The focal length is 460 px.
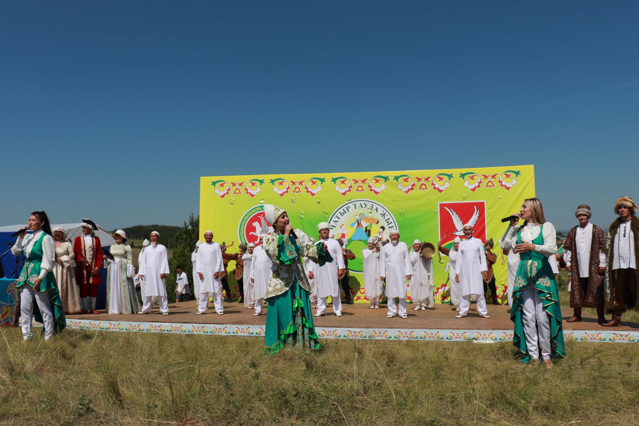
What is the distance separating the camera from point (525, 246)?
4.21 m

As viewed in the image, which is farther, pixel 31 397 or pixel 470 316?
pixel 470 316

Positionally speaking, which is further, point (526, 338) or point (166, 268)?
point (166, 268)

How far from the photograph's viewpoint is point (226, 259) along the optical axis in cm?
1120

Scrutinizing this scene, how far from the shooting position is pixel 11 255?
12242mm

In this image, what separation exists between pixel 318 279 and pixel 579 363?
4.78 meters

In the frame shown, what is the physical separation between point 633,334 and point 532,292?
2124 mm

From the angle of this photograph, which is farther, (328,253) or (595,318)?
(595,318)

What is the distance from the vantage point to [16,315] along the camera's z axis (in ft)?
23.5

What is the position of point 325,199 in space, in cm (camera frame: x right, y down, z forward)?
(14, -33, 1101)

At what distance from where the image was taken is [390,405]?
3.39 m

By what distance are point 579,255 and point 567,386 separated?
379 centimetres

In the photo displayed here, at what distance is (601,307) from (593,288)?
0.87 ft

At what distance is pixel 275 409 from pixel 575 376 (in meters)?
2.56

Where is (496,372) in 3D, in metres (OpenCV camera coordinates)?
(1.53, 1.39, 3.98)

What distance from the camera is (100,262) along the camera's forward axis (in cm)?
884

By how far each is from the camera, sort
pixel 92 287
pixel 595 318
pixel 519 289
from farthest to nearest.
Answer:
pixel 92 287, pixel 595 318, pixel 519 289

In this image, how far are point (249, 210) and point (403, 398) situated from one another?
8.36 metres

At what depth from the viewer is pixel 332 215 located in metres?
10.9

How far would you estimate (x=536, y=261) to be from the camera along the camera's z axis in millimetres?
4309

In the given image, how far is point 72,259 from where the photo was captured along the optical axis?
8.49 meters

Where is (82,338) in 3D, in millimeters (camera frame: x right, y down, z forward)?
(-3035, 1610, 5879)

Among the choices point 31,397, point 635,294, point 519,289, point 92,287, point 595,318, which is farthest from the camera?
point 92,287
